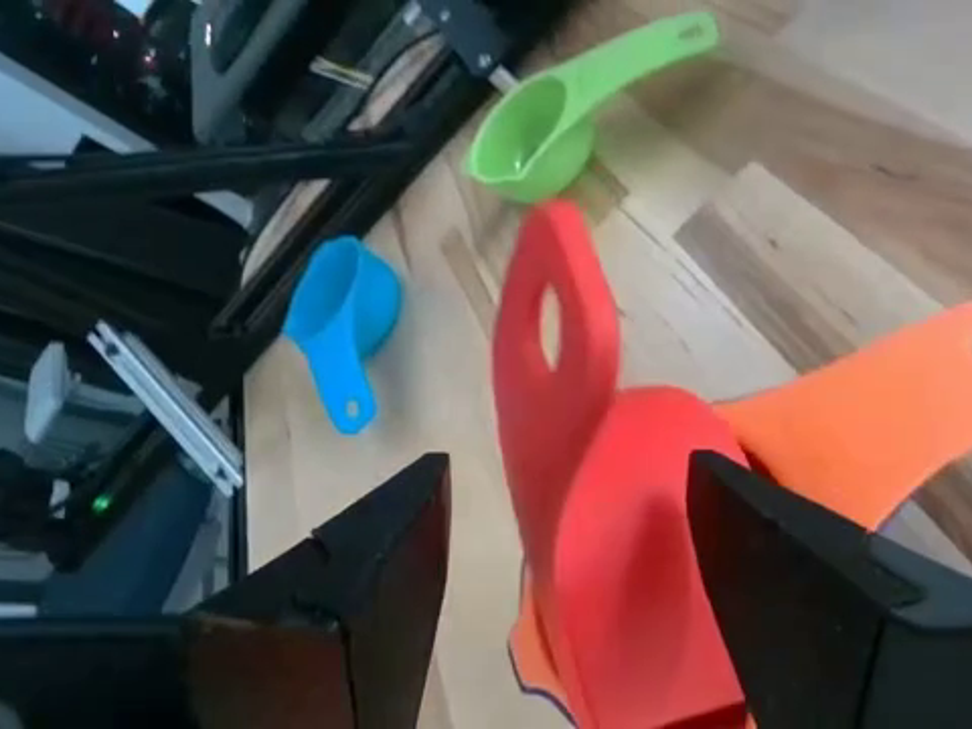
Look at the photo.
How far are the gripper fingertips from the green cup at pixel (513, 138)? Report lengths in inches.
11.3 inches from the fingertips.
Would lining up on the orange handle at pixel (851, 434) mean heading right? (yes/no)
yes
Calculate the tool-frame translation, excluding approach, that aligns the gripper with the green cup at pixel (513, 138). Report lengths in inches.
It's 0.4 inches to the left and 1.8 inches up in the gripper's frame.
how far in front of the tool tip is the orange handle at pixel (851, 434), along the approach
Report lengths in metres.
It's 0.032 metres.
